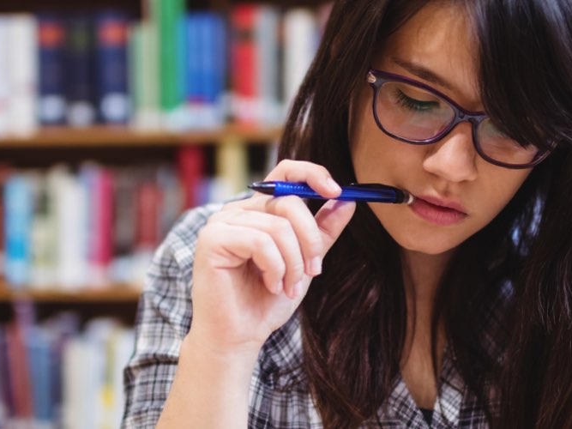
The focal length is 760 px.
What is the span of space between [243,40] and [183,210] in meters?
0.43

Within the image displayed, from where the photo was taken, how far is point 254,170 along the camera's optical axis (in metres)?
2.00

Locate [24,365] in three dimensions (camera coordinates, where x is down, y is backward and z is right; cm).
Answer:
(38, -186, -65)

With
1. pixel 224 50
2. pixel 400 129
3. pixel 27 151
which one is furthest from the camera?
pixel 27 151

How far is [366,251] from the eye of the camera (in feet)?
2.79

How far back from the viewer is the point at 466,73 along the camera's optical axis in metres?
0.68

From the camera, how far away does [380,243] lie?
0.85 m

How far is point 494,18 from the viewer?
66cm

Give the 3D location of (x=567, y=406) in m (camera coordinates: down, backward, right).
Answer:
(0.20, -0.82, 0.30)

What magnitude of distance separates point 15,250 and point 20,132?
0.95ft

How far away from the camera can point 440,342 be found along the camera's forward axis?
2.97ft

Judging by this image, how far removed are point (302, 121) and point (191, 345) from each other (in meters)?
0.29

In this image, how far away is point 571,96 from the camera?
0.70 m

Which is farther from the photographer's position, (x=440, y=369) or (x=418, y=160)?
(x=440, y=369)

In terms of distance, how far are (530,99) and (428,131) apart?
3.7 inches

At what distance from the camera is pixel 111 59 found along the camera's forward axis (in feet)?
5.80

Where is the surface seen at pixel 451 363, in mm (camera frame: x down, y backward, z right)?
(169, -873, 186)

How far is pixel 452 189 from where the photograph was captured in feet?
2.42

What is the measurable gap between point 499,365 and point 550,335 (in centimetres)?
7

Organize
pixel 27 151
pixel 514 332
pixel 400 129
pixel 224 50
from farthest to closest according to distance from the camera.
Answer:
pixel 27 151, pixel 224 50, pixel 514 332, pixel 400 129

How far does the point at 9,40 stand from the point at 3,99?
0.14m

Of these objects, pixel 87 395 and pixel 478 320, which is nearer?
pixel 478 320

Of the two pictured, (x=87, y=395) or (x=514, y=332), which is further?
(x=87, y=395)
